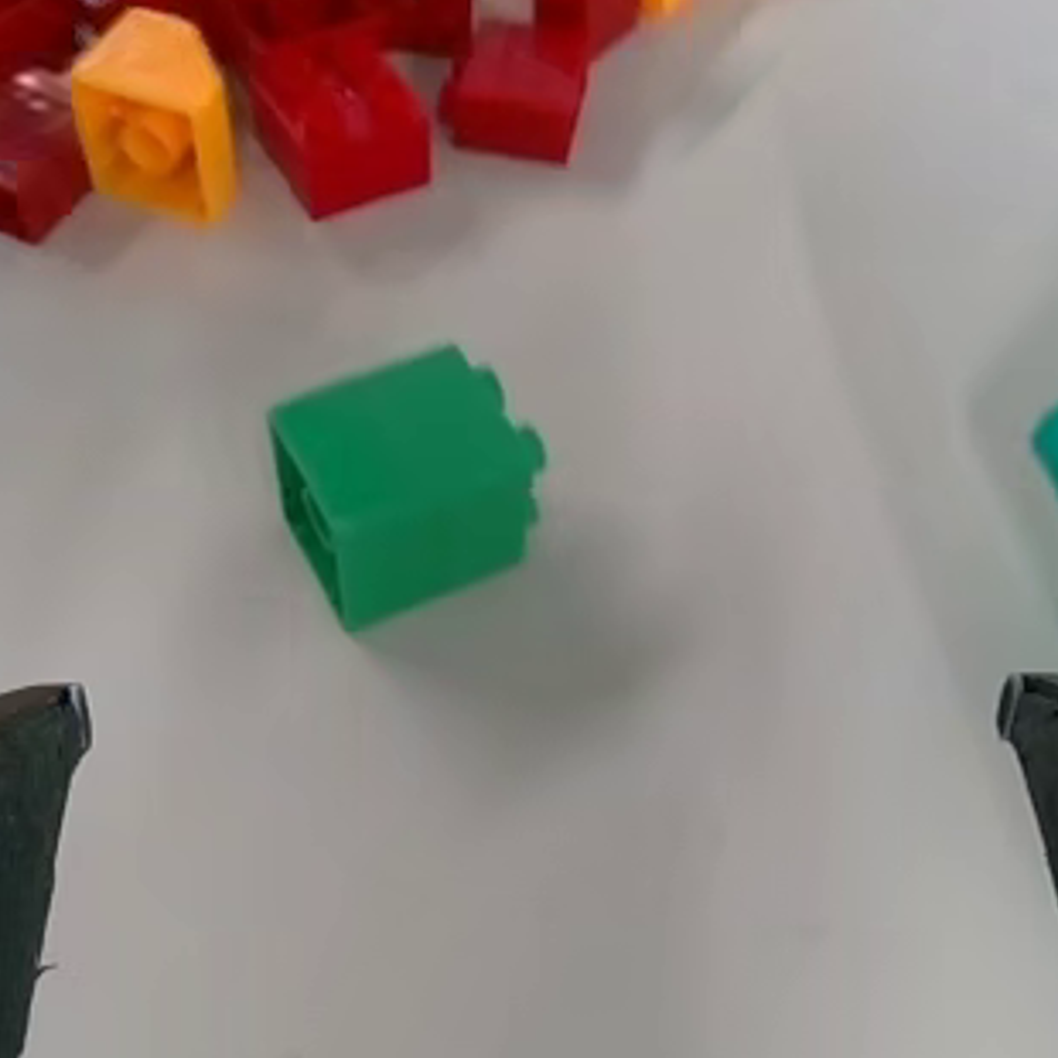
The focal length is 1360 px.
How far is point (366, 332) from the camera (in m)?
0.280
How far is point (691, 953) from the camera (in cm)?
21.2
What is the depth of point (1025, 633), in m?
0.244
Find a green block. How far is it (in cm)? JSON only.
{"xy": [407, 472], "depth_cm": 22.6}
